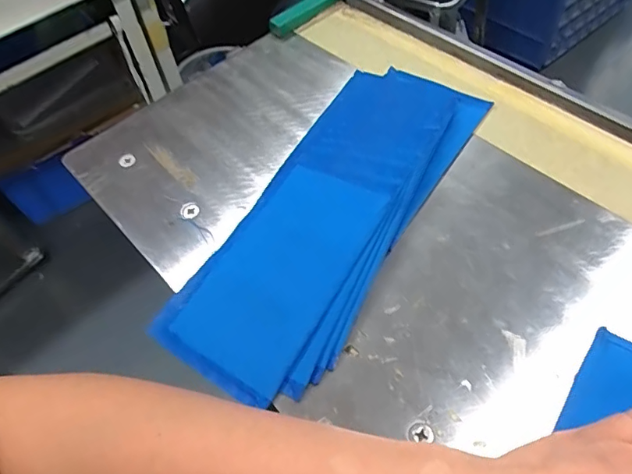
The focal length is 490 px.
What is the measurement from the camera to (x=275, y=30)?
427mm

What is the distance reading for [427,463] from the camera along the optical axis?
0.18 metres

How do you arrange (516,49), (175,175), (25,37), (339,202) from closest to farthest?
1. (339,202)
2. (175,175)
3. (25,37)
4. (516,49)

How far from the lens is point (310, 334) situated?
0.843 feet

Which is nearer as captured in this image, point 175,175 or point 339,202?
point 339,202

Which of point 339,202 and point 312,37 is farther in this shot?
point 312,37

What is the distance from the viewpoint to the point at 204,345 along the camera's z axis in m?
0.27

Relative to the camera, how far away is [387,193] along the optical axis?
29.0cm

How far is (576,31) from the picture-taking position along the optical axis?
1806 millimetres

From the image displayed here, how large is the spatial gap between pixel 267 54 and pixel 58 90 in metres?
1.07

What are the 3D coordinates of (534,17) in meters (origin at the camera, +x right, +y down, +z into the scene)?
(0.726, -0.731, 1.626)

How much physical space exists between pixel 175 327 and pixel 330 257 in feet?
0.31

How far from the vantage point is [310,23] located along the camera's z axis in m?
0.44

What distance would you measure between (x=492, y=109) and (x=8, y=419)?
0.34m

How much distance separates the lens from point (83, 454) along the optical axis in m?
0.20

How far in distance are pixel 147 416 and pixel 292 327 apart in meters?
0.08

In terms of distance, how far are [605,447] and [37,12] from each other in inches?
41.78

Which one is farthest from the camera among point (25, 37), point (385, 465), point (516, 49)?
point (516, 49)

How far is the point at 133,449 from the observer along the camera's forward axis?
20.0 cm

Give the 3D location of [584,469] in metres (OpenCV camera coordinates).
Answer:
(0.104, 0.090, 0.190)

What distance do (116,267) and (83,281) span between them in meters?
0.10

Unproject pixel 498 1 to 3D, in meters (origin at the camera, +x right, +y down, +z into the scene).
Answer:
(0.607, -0.782, 1.618)

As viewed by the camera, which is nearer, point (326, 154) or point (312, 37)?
point (326, 154)
